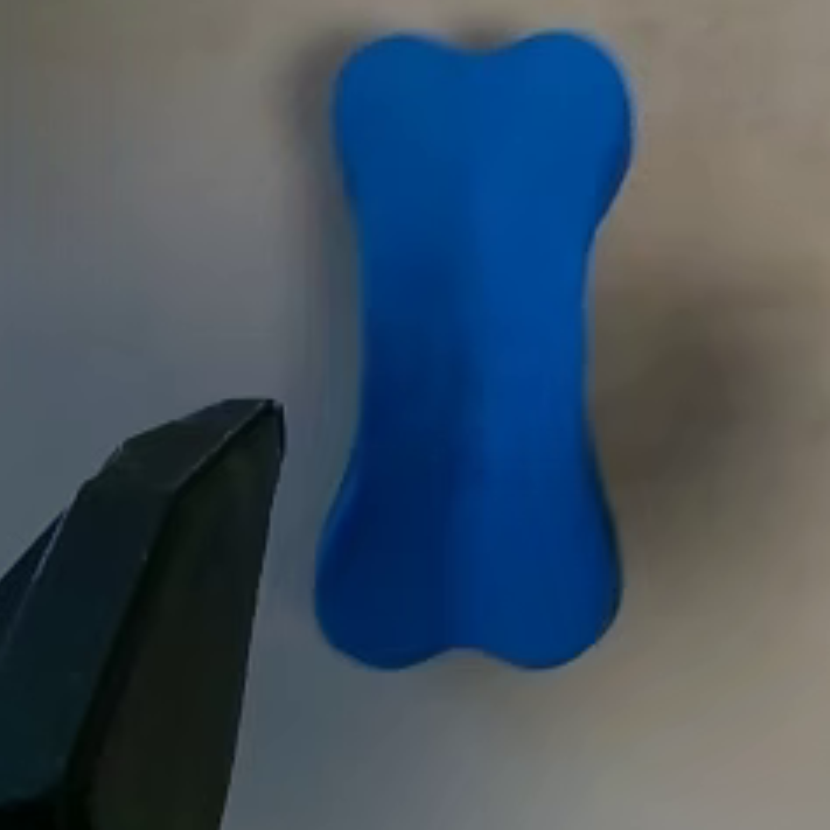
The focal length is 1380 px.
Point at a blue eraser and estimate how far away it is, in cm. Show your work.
Location: (481, 344)
Edges: (464, 648), (482, 46)
Size in the image = √((482 - 464)² + (648 - 46)²) = 602 px
Actual size ≈ 6.7 cm
Depth = focal length × actual size / size in the image = 1380 × 6.7 / 602 = 15.4 cm
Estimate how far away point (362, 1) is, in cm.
16.2
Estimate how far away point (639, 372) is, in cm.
16.3
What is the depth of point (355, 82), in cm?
15.1
